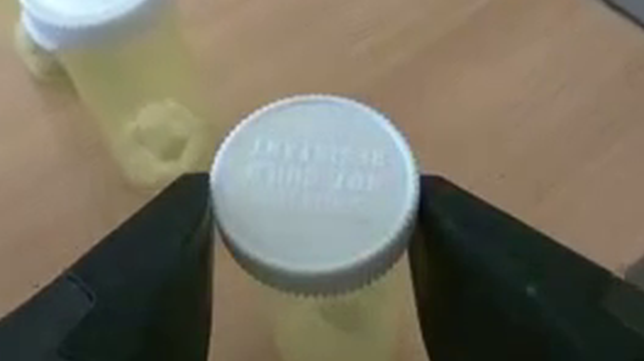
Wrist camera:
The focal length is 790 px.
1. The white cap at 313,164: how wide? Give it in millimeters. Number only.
25
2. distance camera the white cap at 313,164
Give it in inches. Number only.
3.9
